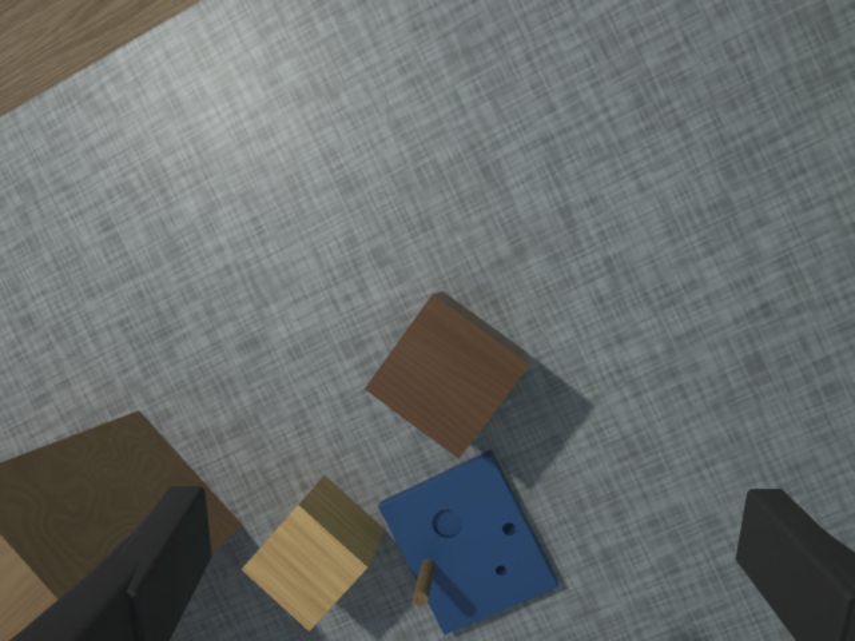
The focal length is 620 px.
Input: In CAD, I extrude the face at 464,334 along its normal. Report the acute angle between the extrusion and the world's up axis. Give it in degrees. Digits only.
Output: 0
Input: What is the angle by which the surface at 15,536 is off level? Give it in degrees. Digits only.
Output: 90
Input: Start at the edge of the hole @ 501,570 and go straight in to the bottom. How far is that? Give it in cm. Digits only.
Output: 0.5
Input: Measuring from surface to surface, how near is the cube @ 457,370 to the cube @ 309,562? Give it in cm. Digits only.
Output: 6.1
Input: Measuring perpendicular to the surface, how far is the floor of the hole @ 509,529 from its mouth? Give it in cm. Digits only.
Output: 0.6
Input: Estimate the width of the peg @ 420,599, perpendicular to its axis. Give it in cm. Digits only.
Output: 0.7
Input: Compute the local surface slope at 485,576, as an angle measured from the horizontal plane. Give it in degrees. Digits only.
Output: 0
